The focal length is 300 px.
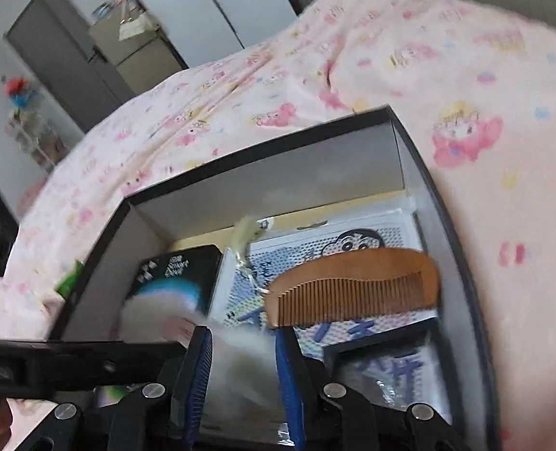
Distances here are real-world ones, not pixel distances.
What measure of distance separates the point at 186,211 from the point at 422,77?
14.05 inches

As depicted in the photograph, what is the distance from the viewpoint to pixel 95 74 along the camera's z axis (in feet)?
6.73

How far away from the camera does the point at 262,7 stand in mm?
1409

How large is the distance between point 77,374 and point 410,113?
1.285 feet

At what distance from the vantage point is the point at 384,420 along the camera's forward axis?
0.216 ft

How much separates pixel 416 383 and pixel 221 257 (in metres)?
0.20

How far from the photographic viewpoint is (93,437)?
0.169ft

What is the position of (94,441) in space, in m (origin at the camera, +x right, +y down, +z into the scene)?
(-0.047, 0.056, 0.051)

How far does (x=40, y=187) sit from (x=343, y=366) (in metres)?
2.59

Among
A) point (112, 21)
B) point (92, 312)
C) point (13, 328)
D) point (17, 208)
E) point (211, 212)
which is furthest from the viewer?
point (17, 208)

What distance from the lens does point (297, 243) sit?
0.24 metres

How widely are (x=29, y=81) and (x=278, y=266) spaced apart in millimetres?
3164

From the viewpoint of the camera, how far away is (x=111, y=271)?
266 millimetres

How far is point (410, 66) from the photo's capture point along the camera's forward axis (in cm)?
36.4

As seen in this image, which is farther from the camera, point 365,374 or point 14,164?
point 14,164

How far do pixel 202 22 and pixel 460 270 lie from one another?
1.93 m

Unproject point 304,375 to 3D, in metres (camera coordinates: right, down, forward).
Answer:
(0.009, 0.045, 0.082)

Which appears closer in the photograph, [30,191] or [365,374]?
[365,374]

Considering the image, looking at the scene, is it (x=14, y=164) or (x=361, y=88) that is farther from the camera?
(x=14, y=164)

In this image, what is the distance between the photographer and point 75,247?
19.17 inches

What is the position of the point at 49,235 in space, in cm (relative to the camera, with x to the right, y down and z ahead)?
(-63.2, 1.1, 65.5)

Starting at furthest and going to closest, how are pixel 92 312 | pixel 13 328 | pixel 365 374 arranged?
1. pixel 13 328
2. pixel 92 312
3. pixel 365 374

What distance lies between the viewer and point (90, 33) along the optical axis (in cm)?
145.1
